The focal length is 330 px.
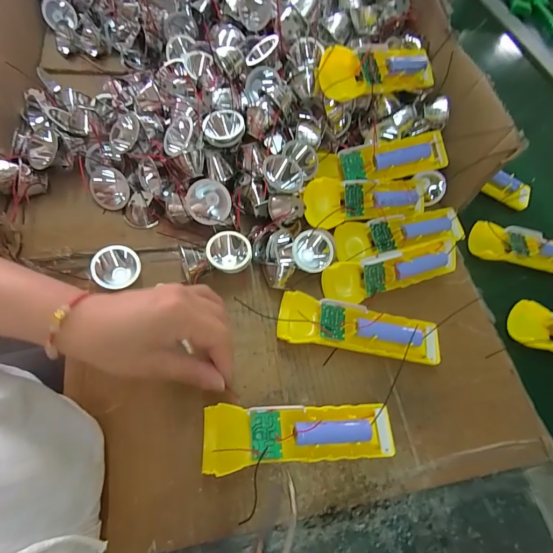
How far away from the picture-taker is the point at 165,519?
0.261 meters

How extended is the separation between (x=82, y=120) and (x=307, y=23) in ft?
0.883

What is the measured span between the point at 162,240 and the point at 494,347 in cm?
36.0

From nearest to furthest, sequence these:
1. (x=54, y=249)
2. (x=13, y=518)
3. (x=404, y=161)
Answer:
1. (x=13, y=518)
2. (x=54, y=249)
3. (x=404, y=161)

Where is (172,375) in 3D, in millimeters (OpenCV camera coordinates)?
(-73, 70, 236)

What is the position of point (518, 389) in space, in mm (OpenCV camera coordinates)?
(234, 109, 323)

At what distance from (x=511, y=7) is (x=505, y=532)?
86.2cm

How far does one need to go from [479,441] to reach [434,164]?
0.929 feet

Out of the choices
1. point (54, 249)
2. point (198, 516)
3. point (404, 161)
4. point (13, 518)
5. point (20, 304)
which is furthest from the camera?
point (404, 161)

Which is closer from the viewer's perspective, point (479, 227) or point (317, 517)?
point (317, 517)

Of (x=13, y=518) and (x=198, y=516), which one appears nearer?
(x=13, y=518)

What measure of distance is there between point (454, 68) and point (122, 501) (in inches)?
20.67

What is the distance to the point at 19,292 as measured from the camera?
0.736ft

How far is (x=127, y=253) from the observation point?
329mm

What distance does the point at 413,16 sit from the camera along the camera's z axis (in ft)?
1.267

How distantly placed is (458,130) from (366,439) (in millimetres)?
310

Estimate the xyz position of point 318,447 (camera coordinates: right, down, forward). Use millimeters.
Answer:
(35, 142, 278)

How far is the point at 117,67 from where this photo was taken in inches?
18.02

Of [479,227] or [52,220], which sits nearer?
[52,220]

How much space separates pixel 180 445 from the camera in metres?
0.284

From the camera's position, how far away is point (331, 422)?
0.281 m

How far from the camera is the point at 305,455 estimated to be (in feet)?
0.899

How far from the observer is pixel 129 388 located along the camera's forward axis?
0.976 feet
